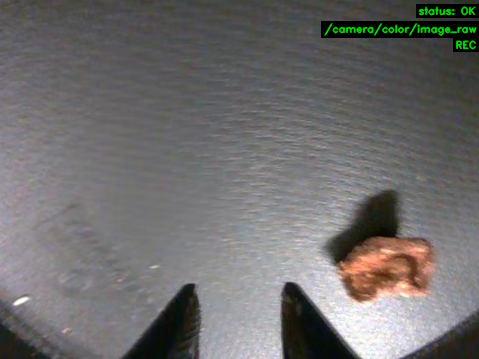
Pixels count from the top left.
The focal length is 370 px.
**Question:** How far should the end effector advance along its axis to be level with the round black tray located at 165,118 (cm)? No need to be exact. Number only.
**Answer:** 8

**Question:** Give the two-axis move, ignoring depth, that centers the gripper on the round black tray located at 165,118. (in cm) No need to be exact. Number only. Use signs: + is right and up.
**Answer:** [-3, +3]

